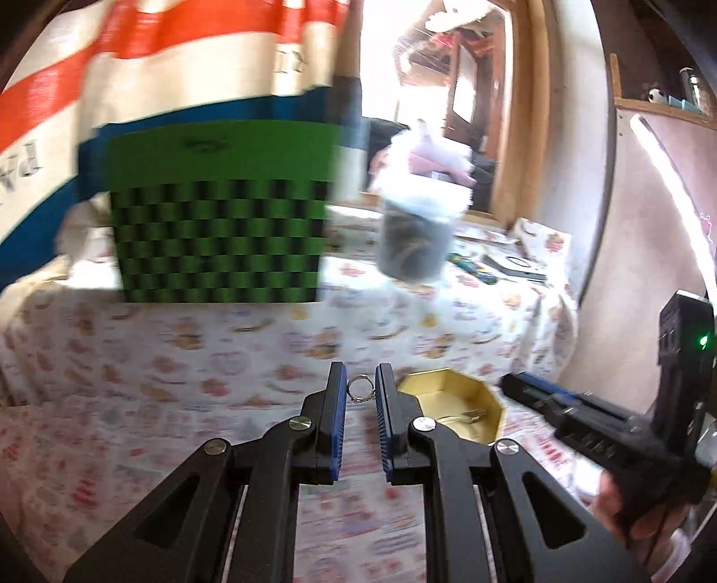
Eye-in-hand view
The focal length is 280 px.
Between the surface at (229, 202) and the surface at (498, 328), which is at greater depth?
The surface at (498, 328)

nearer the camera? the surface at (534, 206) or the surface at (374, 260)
The surface at (374, 260)

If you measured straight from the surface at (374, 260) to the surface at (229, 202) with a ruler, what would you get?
0.182 meters

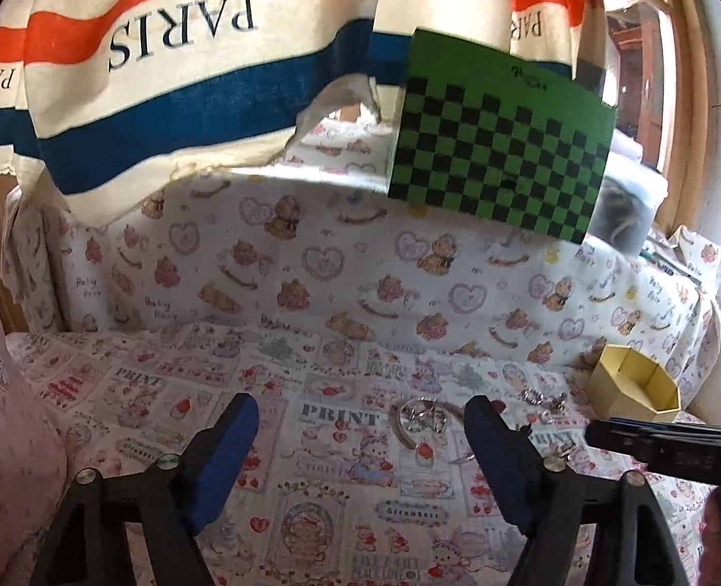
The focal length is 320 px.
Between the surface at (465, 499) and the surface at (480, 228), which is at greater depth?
The surface at (480, 228)

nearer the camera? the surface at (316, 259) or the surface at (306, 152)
The surface at (316, 259)

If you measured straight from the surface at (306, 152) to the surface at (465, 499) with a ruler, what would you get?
0.355 meters

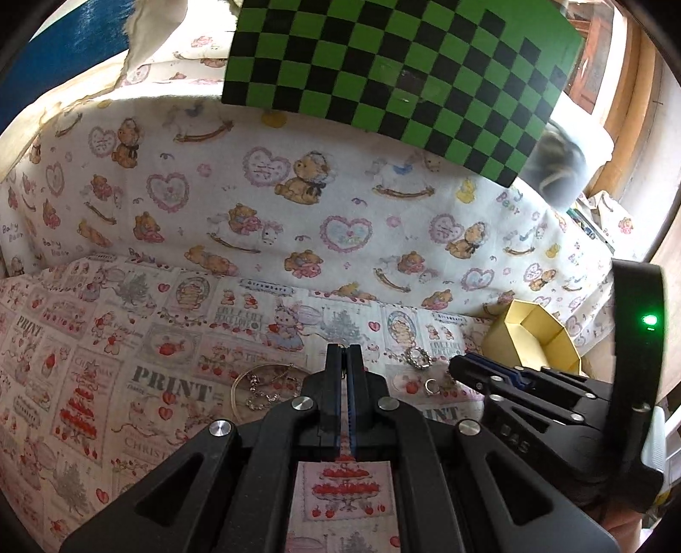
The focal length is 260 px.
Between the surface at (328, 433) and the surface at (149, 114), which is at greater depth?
The surface at (149, 114)

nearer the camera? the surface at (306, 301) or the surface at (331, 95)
The surface at (331, 95)

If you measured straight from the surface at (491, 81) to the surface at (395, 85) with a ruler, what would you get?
0.052 meters

